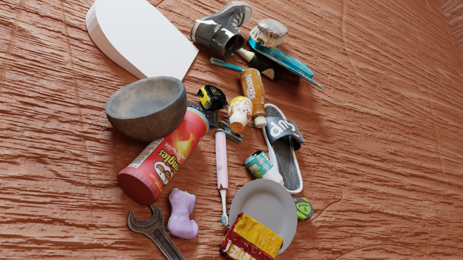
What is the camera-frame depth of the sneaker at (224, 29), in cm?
93.5
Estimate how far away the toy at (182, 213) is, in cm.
67.0
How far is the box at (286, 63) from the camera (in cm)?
101.4
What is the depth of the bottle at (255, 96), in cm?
91.1
